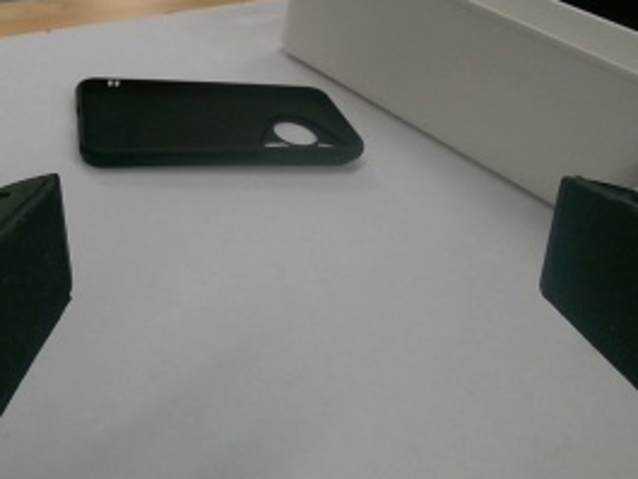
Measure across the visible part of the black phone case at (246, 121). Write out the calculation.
Physical size ~ 16.6 cm
Edge pixels: (78, 121), (345, 121)
Apparent size = 345 - 78 = 267 px
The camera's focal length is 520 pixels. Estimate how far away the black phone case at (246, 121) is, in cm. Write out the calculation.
Distance from the camera = focal length * physical size / apparent size = 520 * 16.6 / 267 = 32.3 cm
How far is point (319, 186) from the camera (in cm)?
29.8
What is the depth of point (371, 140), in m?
0.349
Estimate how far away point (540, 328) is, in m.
0.247
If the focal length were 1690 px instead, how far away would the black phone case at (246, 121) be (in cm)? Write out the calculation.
Distance from the camera = focal length * physical size / apparent size = 1690 * 16.6 / 267 = 105.1 cm
